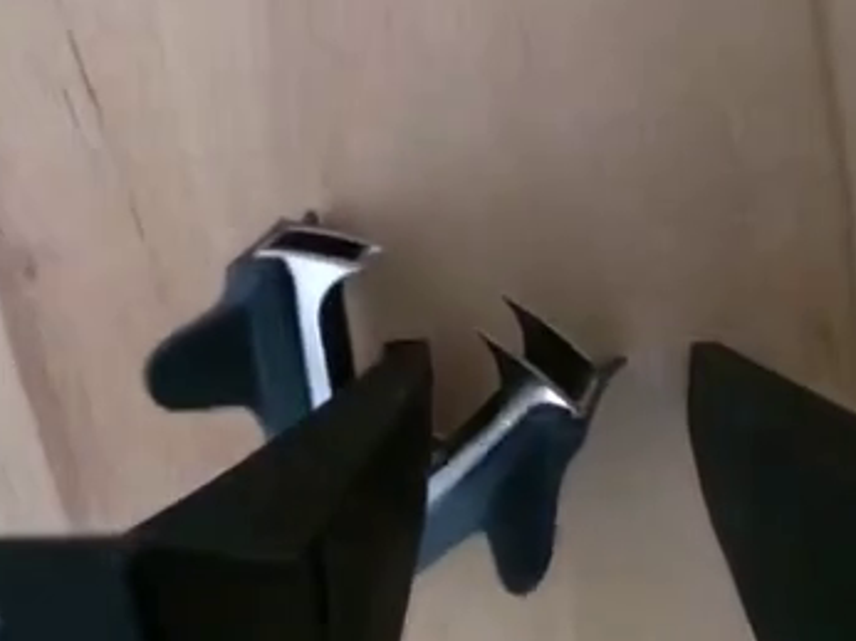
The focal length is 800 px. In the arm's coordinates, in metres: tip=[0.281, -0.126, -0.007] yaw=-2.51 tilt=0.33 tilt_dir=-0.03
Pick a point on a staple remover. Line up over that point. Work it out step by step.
Staple remover: at (525, 449)
Going straight down, the gripper lands at: (568, 384)
Gap right in the picture: about -0.005 m
Gap up in the picture: about -0.006 m
Picture right, in the arm's axes = (cos(yaw), sin(yaw)) = (cos(-2.51), sin(-2.51)) = (-0.807, -0.590)
Picture up, in the arm's axes = (-sin(yaw), cos(yaw)) = (0.590, -0.807)
Move = gap right * picture right + gap up * picture up = -0.005 * (-0.807, -0.590) + (-0.006) * (0.590, -0.807) = (0.000, 0.008) m
Goal = tip + move = (0.281, -0.126) + (0.000, 0.008) = (0.281, -0.118) m
Distance to move = sqrt(0.000^2 + 0.008^2) = 0.008 m
Already lined up (within 0.02 m)? 0.008 < 0.02, so yes
